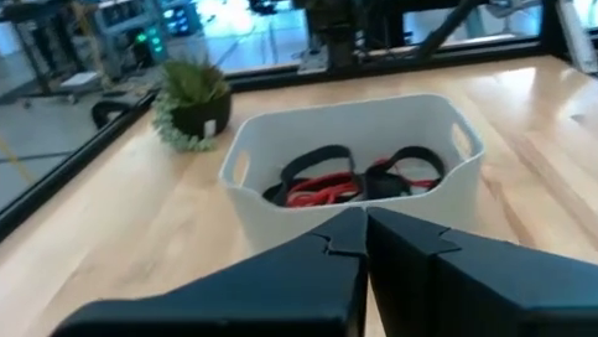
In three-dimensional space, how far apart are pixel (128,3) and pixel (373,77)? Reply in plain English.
The direct distance between pixel (128,3) and pixel (373,77) works out to 417.6 centimetres.
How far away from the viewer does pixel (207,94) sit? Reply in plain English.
From the lens, pixel (207,94) is about 54.0 centimetres away.
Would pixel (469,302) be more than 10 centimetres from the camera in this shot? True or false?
false
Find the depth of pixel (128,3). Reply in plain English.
In this image, the depth of pixel (128,3) is roughly 411.2 centimetres.
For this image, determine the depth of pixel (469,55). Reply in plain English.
The camera is separated from pixel (469,55) by 67.2 centimetres.
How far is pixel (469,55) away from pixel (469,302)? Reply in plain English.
The direct distance between pixel (469,55) and pixel (469,302) works out to 71.1 centimetres.
